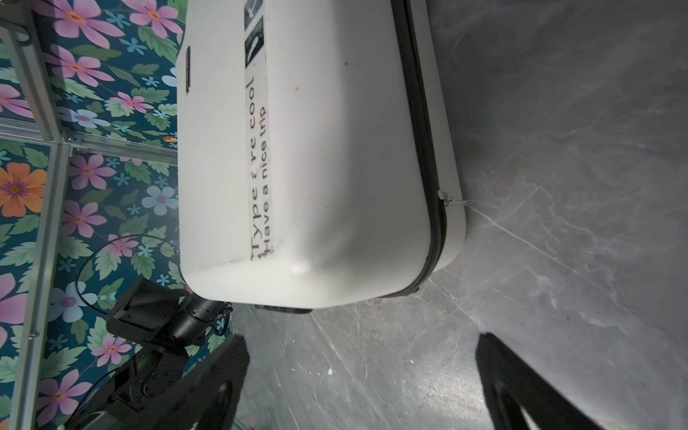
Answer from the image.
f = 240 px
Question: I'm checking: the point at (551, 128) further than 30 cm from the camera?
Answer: no

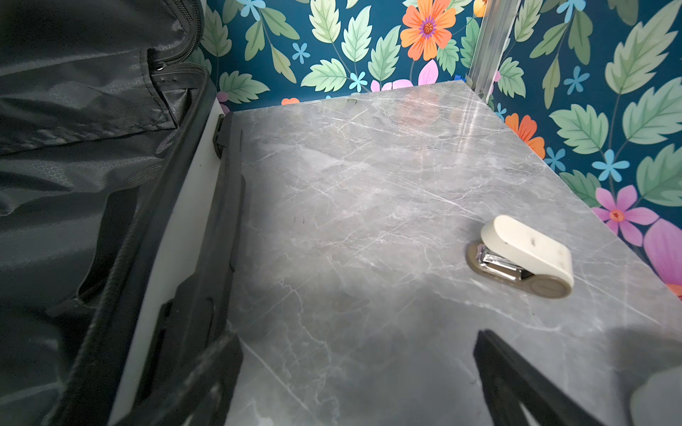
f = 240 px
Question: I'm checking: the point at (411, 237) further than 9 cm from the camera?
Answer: yes

